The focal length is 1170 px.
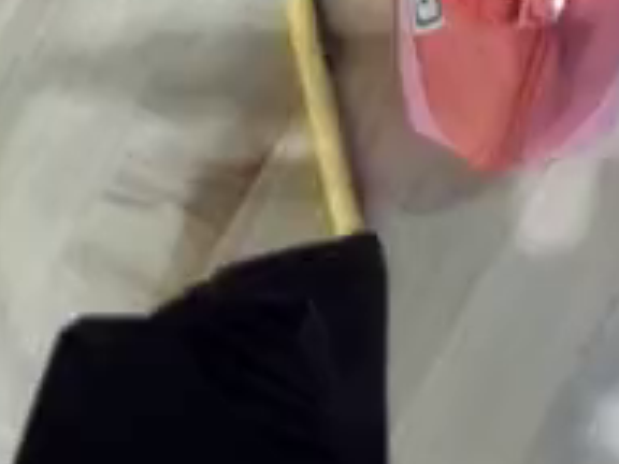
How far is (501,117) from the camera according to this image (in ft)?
1.210

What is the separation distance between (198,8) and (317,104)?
0.057 metres

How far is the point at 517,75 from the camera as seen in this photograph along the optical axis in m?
0.353

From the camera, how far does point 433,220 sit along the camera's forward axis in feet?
1.428

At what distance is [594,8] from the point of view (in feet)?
1.176

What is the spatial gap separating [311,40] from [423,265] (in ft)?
0.305

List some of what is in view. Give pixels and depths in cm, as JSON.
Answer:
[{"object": "yellow pen", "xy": [320, 104], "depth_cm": 42.4}]

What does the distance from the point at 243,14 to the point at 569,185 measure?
5.38 inches

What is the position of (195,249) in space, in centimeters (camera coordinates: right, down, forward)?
(-4.1, 0.6, 43.5)

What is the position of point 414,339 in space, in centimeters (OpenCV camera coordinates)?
(3.9, 4.0, 43.7)

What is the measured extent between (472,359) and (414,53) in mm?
117

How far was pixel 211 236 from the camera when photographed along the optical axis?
0.435 meters

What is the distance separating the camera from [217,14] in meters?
0.431

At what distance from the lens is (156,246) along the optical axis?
43.5 centimetres

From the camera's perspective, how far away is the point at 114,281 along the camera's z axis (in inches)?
17.17
